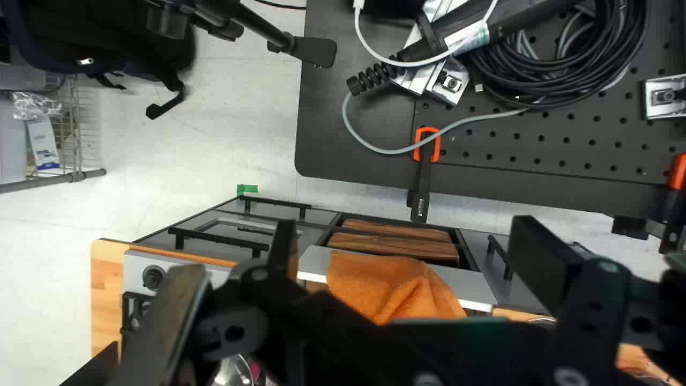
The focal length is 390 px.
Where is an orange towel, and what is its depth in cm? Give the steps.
Position in the image: (389, 286)
Endpoints: (328, 285), (455, 296)
Size in the image = √((455 - 328)² + (296 - 285)²) = 127 px
True size ≈ 22.2 cm
Depth = focal length × true size / size in the image = 390 × 22.2 / 127 = 68.2 cm
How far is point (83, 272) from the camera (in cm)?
144.1
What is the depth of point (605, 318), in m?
0.09
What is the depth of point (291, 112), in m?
1.20
